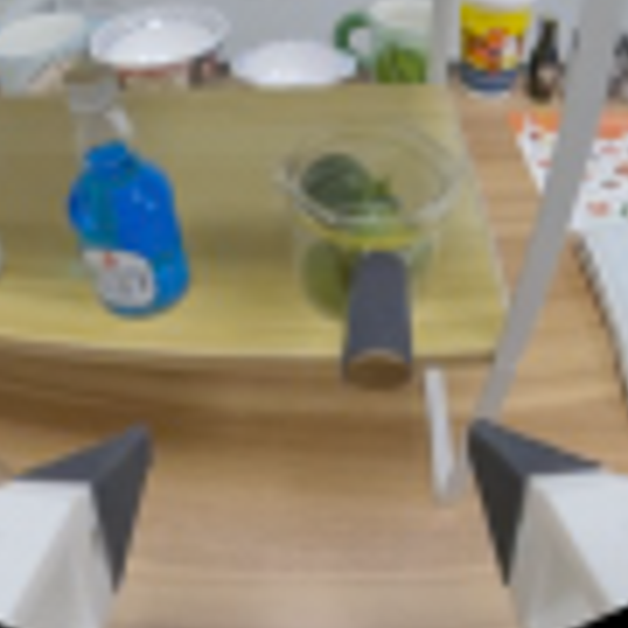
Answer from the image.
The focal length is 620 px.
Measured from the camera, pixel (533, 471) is 109 mm away.
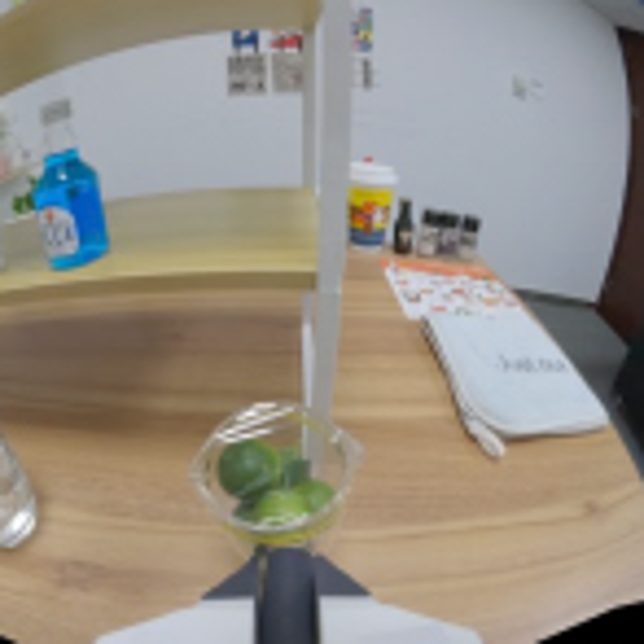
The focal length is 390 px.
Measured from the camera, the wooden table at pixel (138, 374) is 343 mm away.
